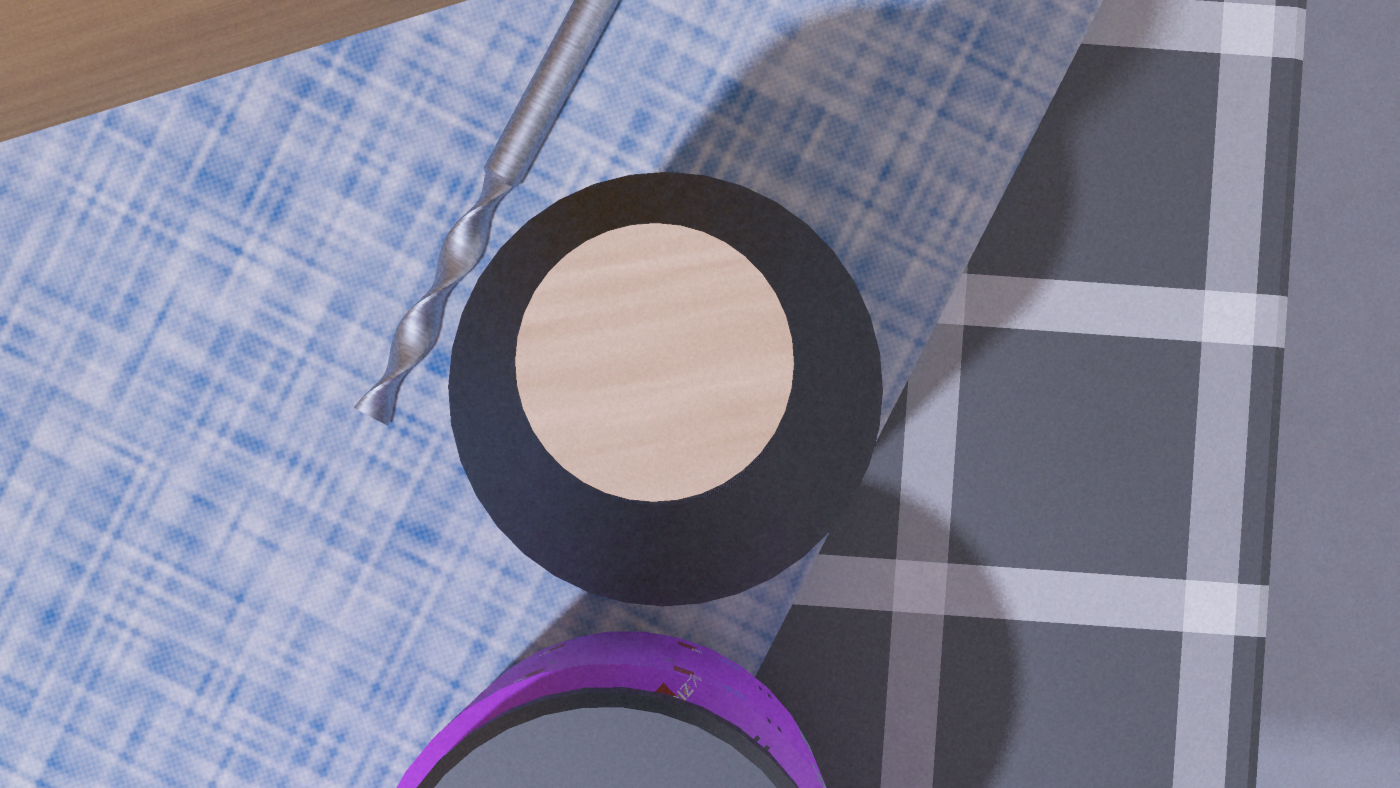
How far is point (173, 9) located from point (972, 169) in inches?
6.03

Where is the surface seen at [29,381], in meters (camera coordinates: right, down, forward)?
(-0.123, -0.002, 0.563)

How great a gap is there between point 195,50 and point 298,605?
103mm

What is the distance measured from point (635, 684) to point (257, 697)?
13.1cm

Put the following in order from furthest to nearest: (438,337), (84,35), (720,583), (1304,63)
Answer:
(1304,63)
(438,337)
(84,35)
(720,583)

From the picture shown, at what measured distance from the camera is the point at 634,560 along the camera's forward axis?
0.41 metres

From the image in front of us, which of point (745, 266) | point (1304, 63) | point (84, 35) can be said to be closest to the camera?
point (745, 266)

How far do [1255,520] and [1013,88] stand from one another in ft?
0.30

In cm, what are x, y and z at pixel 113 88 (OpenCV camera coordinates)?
(-10.4, -5.4, 54.5)

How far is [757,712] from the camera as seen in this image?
457 millimetres

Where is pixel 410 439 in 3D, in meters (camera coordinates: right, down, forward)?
(-0.053, 0.008, 0.562)

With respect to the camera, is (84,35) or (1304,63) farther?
(1304,63)

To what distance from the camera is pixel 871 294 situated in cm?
56.3

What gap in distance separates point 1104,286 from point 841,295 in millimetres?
159

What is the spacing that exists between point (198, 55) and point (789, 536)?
0.18 metres

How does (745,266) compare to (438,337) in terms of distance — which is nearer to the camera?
(745,266)

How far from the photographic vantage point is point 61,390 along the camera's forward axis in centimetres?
56.3

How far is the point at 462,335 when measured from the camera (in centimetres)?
42.1

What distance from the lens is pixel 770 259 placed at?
40.0 cm

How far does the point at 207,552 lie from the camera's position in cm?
56.2

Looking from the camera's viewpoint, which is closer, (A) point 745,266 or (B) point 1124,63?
(A) point 745,266

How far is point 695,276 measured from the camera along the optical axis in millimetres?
332

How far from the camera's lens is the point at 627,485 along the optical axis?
0.33 metres
